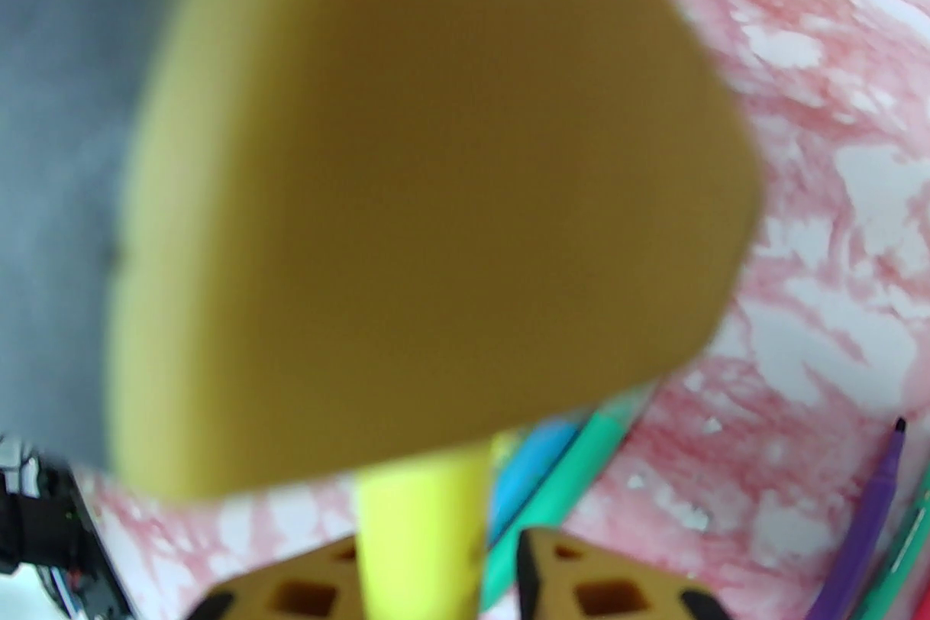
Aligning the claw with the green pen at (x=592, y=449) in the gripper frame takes 5 cm right and 4 cm down.
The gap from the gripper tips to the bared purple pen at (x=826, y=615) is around 15 cm.
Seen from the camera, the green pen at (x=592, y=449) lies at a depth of 18 cm.
